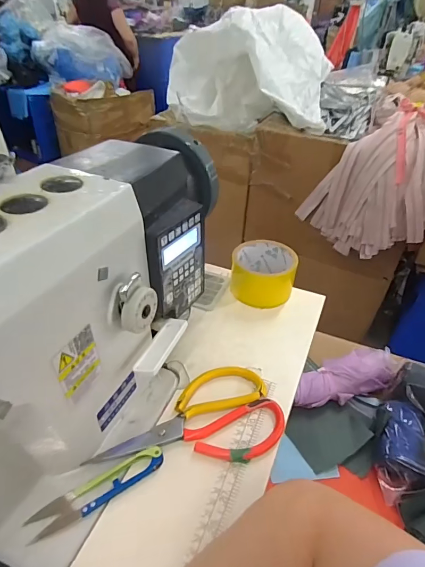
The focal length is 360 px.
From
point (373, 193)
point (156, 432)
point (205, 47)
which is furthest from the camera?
point (205, 47)

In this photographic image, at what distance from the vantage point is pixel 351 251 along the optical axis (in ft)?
3.625

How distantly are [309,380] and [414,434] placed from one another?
0.178 m

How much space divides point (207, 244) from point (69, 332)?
1148 millimetres

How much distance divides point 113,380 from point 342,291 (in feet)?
3.361

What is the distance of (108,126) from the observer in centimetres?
206.8

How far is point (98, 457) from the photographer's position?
0.328m

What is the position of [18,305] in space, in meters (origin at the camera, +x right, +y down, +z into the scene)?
(-0.116, 0.014, 0.214)

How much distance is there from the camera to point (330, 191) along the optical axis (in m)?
1.069

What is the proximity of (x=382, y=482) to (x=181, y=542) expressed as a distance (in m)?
0.382

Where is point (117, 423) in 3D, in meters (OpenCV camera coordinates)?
(-0.097, 0.144, 0.359)

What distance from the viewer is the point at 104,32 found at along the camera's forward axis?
233.5 cm

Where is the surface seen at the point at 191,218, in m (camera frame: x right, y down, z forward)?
(-0.020, -0.062, 0.350)

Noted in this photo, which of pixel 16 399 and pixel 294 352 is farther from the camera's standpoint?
pixel 294 352

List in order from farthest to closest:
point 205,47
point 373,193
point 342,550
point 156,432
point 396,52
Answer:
point 396,52, point 205,47, point 373,193, point 156,432, point 342,550

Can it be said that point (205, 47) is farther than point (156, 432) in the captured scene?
Yes

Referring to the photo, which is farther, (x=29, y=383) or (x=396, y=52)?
(x=396, y=52)

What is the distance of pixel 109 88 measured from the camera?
243.7cm

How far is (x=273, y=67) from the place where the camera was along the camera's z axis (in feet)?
3.508

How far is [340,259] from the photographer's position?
115.4 cm

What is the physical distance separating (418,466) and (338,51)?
193.9 centimetres

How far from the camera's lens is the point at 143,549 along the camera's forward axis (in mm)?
272

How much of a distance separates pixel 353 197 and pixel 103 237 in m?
0.910
